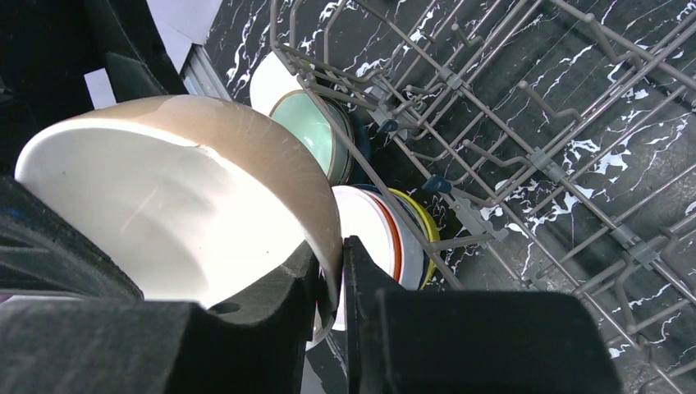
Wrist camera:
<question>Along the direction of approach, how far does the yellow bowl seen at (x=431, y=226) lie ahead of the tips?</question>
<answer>10.2cm</answer>
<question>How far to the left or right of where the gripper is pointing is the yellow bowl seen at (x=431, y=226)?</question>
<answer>8.3cm to the right</answer>
